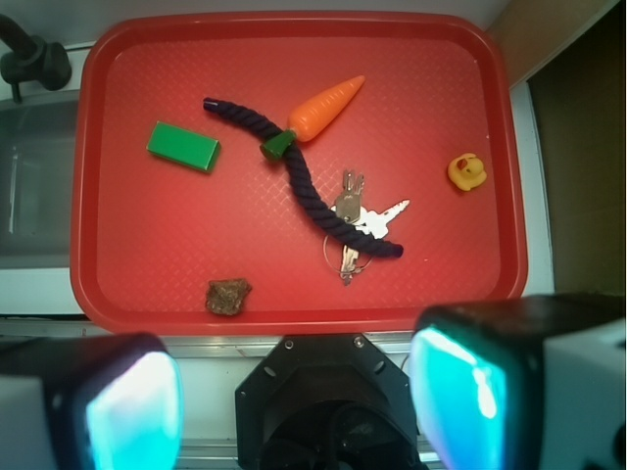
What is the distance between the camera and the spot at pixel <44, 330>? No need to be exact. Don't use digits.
twenty-nine centimetres

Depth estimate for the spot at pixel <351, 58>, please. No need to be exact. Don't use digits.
thirty-one centimetres

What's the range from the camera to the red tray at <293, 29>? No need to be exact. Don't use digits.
thirty centimetres

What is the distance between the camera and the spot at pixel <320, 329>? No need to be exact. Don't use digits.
twenty-seven centimetres

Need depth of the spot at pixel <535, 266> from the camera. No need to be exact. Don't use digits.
thirty centimetres

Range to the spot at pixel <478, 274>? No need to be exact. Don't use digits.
twenty-nine centimetres

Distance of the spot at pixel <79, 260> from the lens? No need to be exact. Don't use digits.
twenty-seven centimetres

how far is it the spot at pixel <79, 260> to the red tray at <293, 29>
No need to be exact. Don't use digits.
twenty-nine centimetres

